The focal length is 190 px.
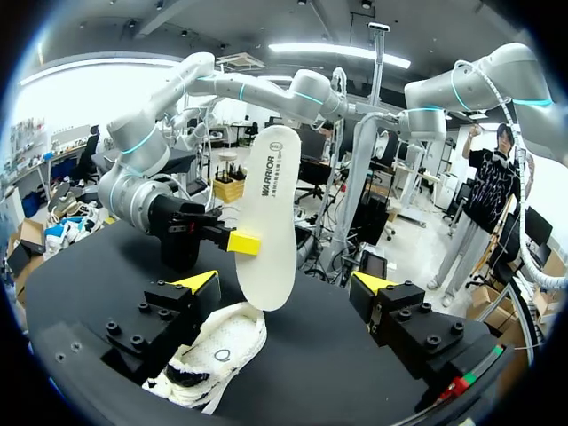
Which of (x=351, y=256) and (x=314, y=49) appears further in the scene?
(x=314, y=49)

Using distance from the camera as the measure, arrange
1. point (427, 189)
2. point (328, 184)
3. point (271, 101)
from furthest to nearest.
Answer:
point (427, 189)
point (328, 184)
point (271, 101)

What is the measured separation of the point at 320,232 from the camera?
139.2 centimetres

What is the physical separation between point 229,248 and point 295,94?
1.647ft

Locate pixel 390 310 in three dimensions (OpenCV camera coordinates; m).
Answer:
(0.044, 0.043, 0.061)

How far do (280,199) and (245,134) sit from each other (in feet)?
21.52

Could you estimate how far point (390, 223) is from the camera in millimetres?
2499

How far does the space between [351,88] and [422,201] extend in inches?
152.18

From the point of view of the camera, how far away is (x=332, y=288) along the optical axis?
1.226 ft

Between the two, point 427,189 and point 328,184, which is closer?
point 328,184

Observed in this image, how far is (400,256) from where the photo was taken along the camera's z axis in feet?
5.88

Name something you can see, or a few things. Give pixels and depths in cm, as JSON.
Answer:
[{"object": "shoe", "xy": [214, 355], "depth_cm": 20.1}]

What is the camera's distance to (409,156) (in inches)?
115.63

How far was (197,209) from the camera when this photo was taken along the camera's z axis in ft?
0.87

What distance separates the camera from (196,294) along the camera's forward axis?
0.08 metres

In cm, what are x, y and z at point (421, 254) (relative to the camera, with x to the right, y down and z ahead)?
(168.4, 57.5, 184.6)

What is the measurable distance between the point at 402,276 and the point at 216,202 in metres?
2.20

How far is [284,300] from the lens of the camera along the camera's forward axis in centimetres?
22.6
